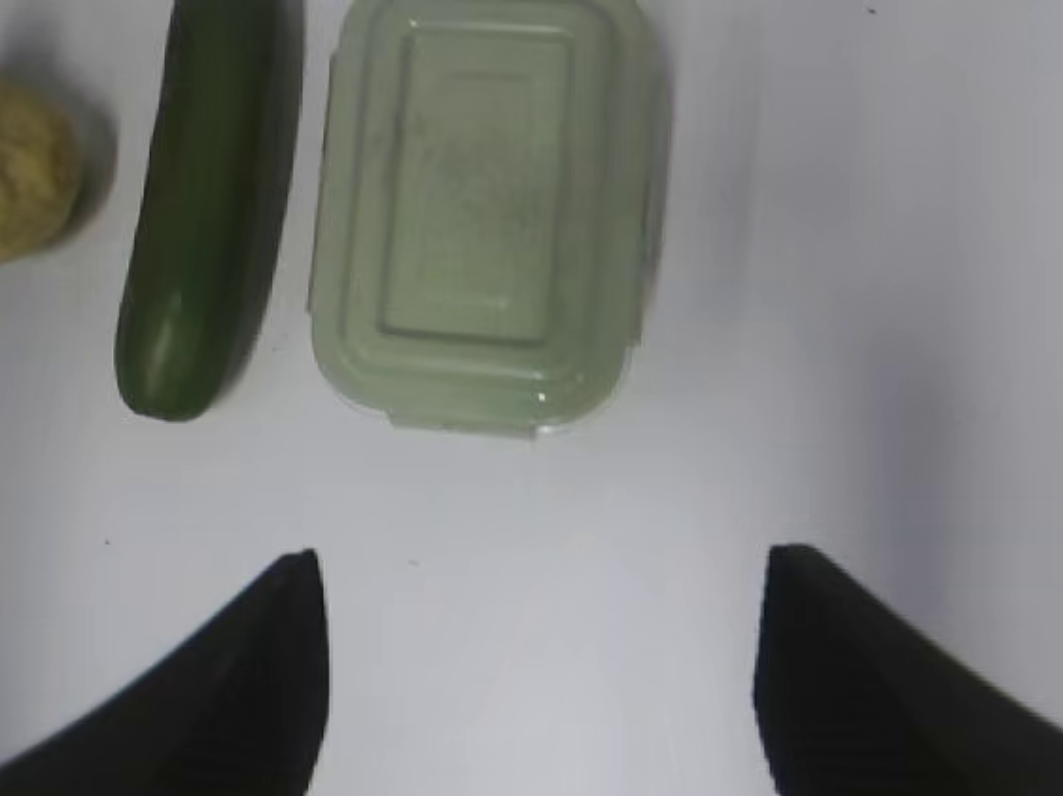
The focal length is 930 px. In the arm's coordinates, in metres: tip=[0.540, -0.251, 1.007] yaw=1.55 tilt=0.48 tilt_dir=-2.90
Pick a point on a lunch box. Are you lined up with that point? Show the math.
Lunch box: at (487, 208)
Spot straight below the gripper: (608, 507)
Gap right in the image ~ -0.033 m
Gap up in the image ~ 0.093 m
Image right, in the arm's axes = (cos(yaw), sin(yaw)) = (cos(1.55), sin(1.55)) = (0.021, 1.000)
Image up, in the arm's axes = (-sin(yaw), cos(yaw)) = (-1.000, 0.021)
Move = gap right * image right + gap up * image up = -0.033 * (0.021, 1.000) + 0.093 * (-1.000, 0.021) = (-0.094, -0.031) m
Target = tip + move = (0.540, -0.251) + (-0.094, -0.031) = (0.446, -0.282) m
Length of the move = sqrt((-0.094)**2 + (-0.031)**2) = 0.099 m
Lined up (within 0.02 m)? 0.099 >= 0.02, so no
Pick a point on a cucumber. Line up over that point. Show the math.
Cucumber: at (207, 197)
Spot straight below the gripper: (608, 507)
Gap right in the image ~ -0.131 m
Gap up in the image ~ 0.106 m
Image right, in the arm's axes = (cos(yaw), sin(yaw)) = (cos(1.55), sin(1.55)) = (0.021, 1.000)
Image up, in the arm's axes = (-sin(yaw), cos(yaw)) = (-1.000, 0.021)
Move = gap right * image right + gap up * image up = -0.131 * (0.021, 1.000) + 0.106 * (-1.000, 0.021) = (-0.109, -0.129) m
Target = tip + move = (0.540, -0.251) + (-0.109, -0.129) = (0.431, -0.380) m
Length of the move = sqrt((-0.109)**2 + (-0.129)**2) = 0.169 m
Lined up already (within 0.02 m)? 0.169 >= 0.02, so no
